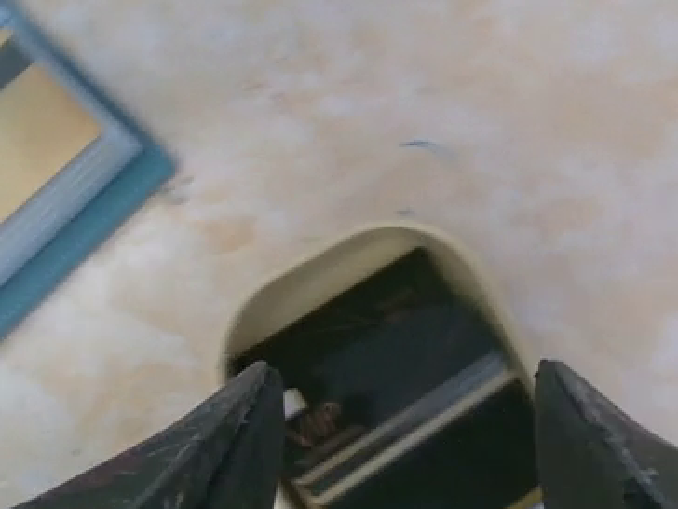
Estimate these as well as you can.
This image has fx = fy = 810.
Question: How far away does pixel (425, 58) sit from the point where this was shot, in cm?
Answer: Somewhere near 32.8 cm.

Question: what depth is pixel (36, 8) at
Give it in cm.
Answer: Maybe 32.0 cm.

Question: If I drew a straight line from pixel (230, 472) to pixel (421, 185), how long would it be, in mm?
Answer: 215 mm

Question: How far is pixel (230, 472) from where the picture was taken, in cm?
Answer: I'd say 12.4 cm.

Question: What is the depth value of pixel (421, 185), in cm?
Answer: I'd estimate 32.5 cm.

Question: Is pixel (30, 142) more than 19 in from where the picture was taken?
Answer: Nope

